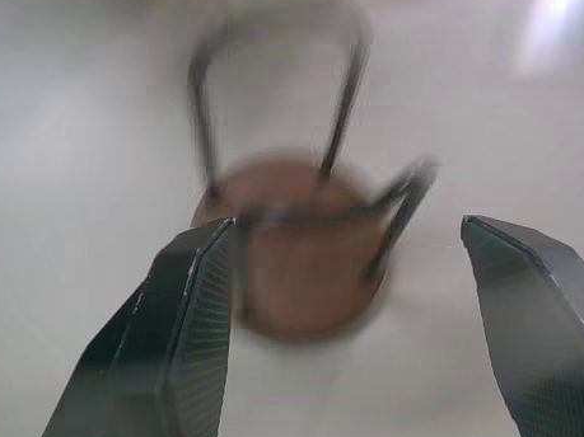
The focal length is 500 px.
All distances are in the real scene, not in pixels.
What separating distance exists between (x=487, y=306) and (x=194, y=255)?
0.178ft

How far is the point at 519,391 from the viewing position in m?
0.079

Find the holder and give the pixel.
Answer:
[297, 264]

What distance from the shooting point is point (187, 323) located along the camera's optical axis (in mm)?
68

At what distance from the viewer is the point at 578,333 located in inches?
2.55

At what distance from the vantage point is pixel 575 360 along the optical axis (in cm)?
6.5

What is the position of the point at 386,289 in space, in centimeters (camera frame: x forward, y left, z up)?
(25.1, -4.7, -3.5)

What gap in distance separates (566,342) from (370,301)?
17.9 centimetres

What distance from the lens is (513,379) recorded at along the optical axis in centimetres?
8.1

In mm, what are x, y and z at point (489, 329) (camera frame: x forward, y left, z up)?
(92, -36, -20)

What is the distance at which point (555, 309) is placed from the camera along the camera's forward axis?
69mm

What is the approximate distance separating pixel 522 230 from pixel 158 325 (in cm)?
6.4

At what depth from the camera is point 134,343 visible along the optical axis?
6.5 centimetres

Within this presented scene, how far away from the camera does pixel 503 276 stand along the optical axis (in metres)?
0.086
